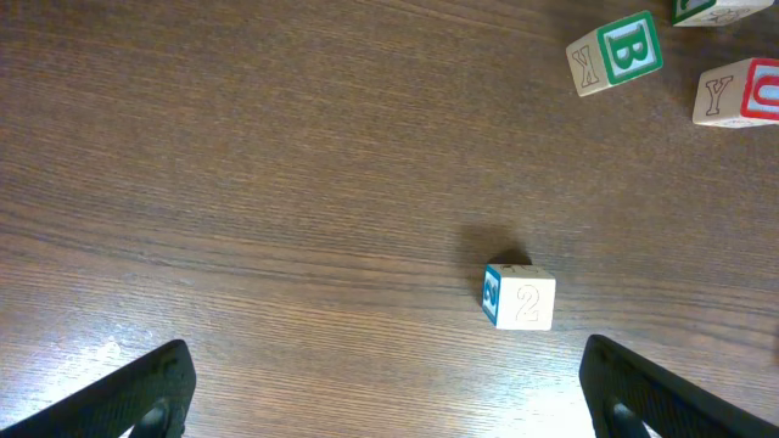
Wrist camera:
[request] To open up space between the gripper and the pale block seen at <737, 97>, which way should the gripper move sideways?
[reply] Left
[request] As seen from the wrist camera, should the number block seen at <517, 292> be pushed left or right so that it lines up with the gripper?
[reply] Left
[request] Where is the pale block seen at <737, 97> vertically in the frame compared to the number block seen at <517, 292>, up or down?
[reply] Up
[request] Would a 0.2 m advance along the gripper axis move the fingertips beyond the level of the pale block seen at <737, 97>? Yes or no?
[reply] Yes
